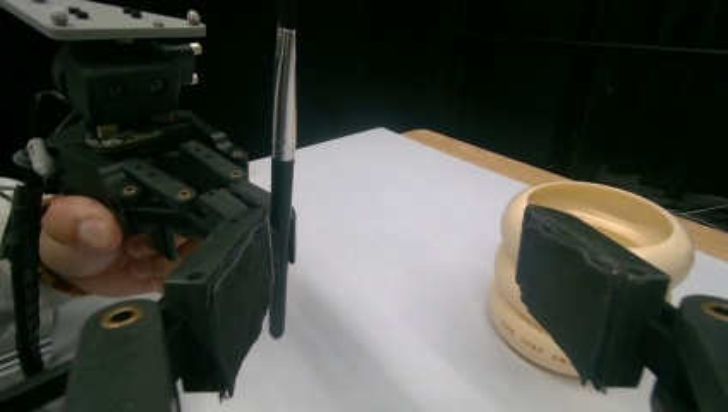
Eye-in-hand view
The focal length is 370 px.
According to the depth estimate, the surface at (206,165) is 0.18 meters from the camera.
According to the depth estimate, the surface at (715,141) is 1.56 meters from the camera.
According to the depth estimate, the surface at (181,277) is 0.06 meters from the camera.
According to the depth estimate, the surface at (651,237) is 0.24 meters from the camera.
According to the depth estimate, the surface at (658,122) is 1.66 meters from the camera.
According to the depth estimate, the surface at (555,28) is 1.31 meters from the camera.
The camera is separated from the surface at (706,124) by 1.56 meters.
